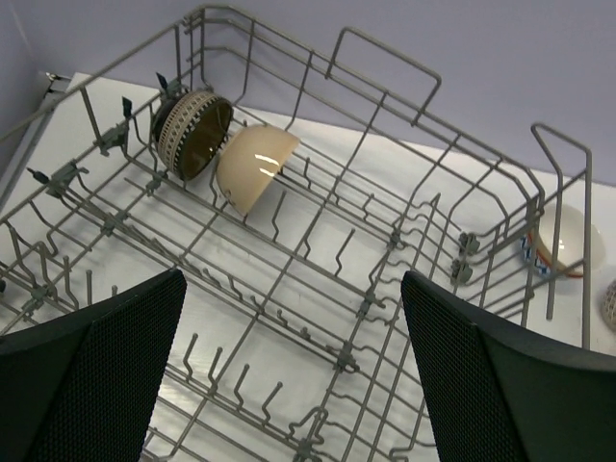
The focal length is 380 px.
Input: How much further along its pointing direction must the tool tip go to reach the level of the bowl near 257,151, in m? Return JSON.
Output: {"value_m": 0.245}
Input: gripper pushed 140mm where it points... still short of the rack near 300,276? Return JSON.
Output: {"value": true}
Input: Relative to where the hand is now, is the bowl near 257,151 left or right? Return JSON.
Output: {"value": "left"}
